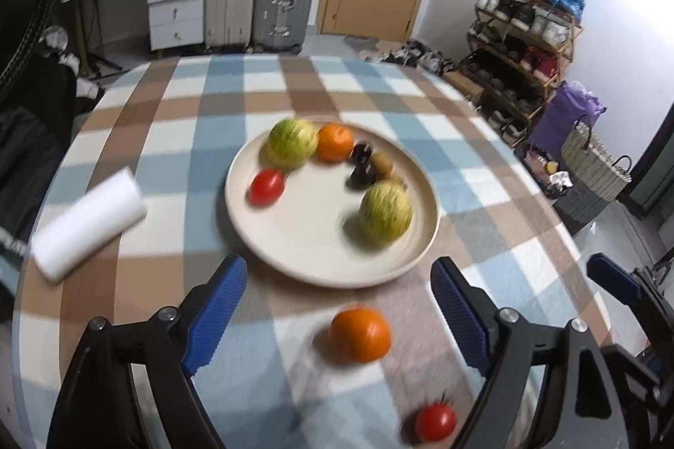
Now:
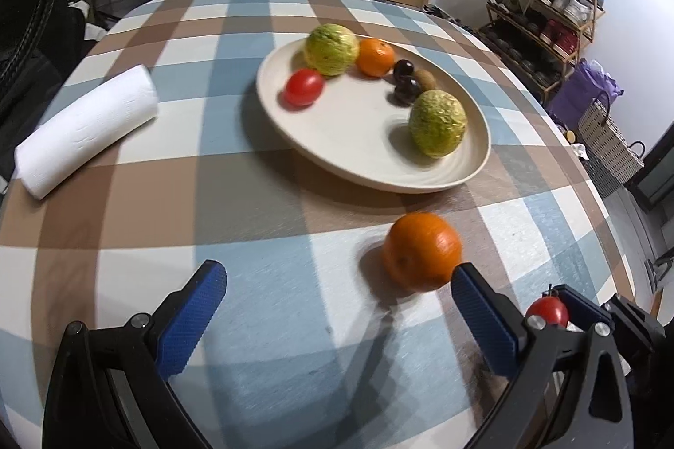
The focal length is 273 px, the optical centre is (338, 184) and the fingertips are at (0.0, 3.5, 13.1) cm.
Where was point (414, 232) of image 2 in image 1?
[349, 326]
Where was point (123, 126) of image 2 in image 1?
[119, 226]
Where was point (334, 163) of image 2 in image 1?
[288, 267]
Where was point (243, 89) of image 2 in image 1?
[218, 183]
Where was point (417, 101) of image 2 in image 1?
[367, 194]
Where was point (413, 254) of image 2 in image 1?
[349, 343]
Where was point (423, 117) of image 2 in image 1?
[369, 212]
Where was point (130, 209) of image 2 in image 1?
[134, 296]
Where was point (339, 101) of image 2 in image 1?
[300, 195]
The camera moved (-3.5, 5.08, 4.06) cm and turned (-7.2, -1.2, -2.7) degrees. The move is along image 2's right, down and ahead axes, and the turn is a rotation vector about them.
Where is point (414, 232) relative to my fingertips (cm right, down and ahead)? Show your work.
Match in image 1: (349, 326)
Lens distortion: significant, but it mostly cancels in the depth
Without the rotation = (349, 326) rotated by (7.2, 1.2, 2.7) degrees = (348, 285)
Shift in x = 348 - 414 = -66 px
Pixels from centre = 348 - 338 = 10 px
Depth = (focal length * move right - pixels from centre * move ahead) / shift = (273 * (-3.5) - 10 * 4.06) / (-66) = (-955.5 - 40.6) / (-66) = -996.1 / (-66) = 15.1 cm
Right of the camera ≈ 4.4 cm
Down from the camera ≈ 2.7 cm
Offset = (right, down, depth) - fingertips = (4.4, 2.7, 15.1) - (0.0, 3.5, 13.1) = (4.4, -0.8, 2.0) cm
Is that point where the fingertips would close? no
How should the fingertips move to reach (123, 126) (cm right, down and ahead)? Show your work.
Match in image 1: (119, 226)
Lens distortion: too large to triangulate
Depth by eye ≈ 16.6 cm
Right of the camera ≈ -17.4 cm
Down from the camera ≈ -4.7 cm
Offset = (right, down, depth) - fingertips = (-17.4, -4.7, 16.6) - (0.0, 3.5, 13.1) = (-17.4, -8.2, 3.5) cm
Is that point where the fingertips would close? no
